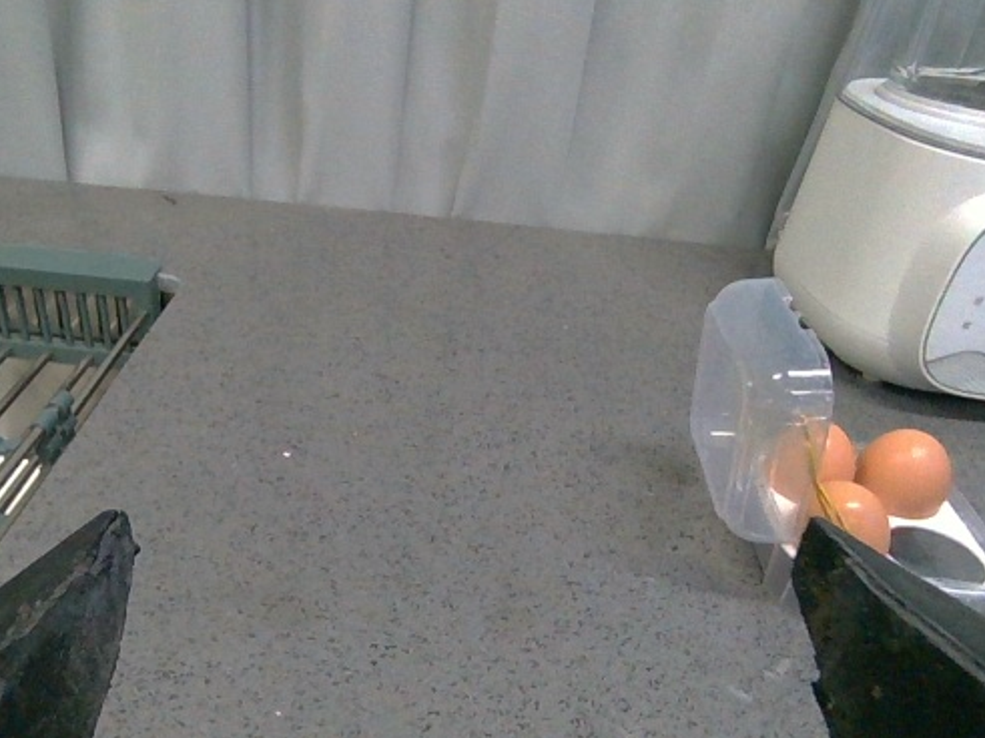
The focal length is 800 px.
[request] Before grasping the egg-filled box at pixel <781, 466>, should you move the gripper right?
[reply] yes
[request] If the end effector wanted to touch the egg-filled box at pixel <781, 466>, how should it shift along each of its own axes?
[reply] 15.6 cm right, then 12.1 cm down, then 19.2 cm forward
